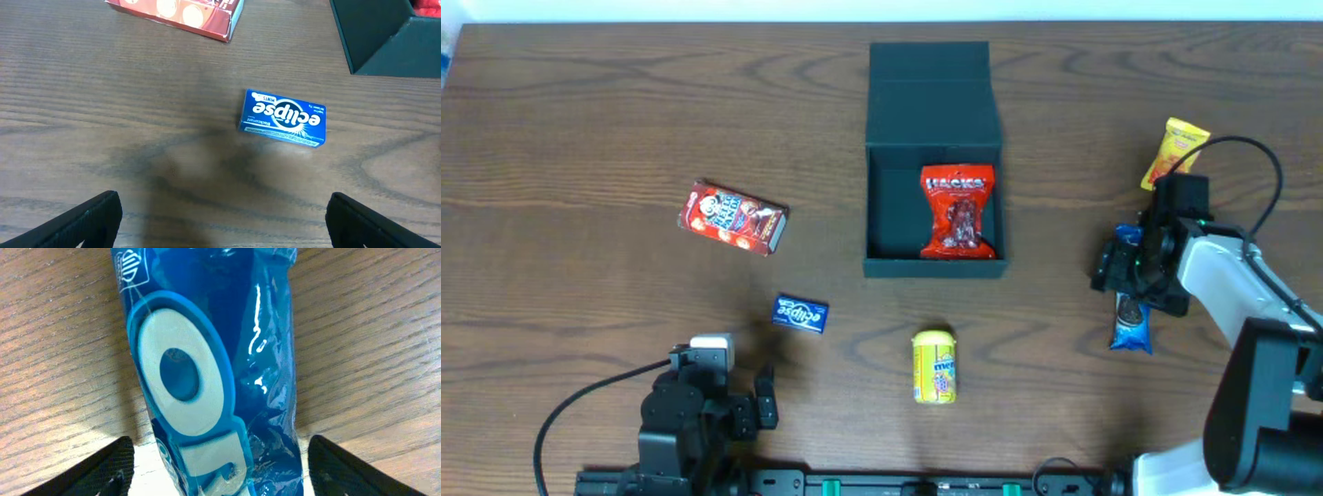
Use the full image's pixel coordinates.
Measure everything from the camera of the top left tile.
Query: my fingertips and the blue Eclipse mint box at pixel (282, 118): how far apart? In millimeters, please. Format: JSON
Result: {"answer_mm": 123}
